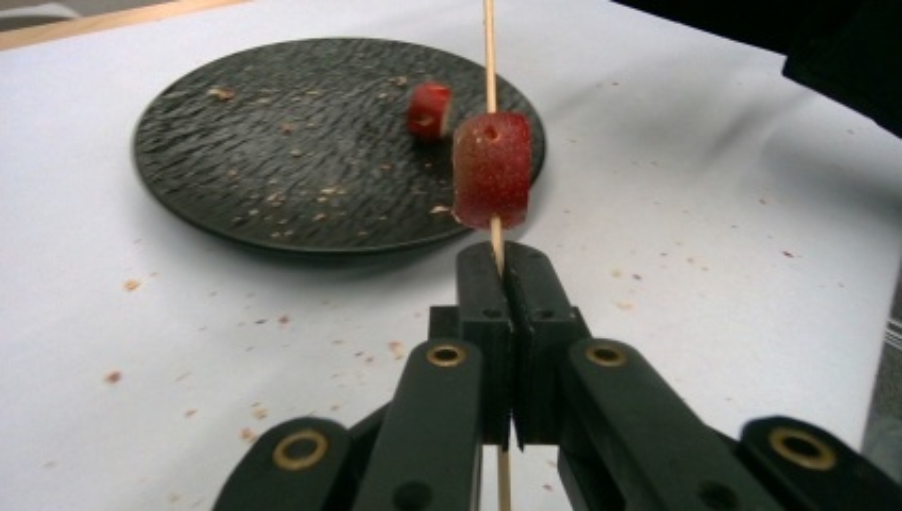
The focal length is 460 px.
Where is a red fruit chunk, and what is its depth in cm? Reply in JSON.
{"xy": [492, 141], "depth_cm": 9.7}
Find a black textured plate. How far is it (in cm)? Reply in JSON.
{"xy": [279, 158], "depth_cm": 23.5}
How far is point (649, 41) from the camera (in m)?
0.425
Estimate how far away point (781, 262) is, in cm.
22.9
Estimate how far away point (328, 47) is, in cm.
30.9
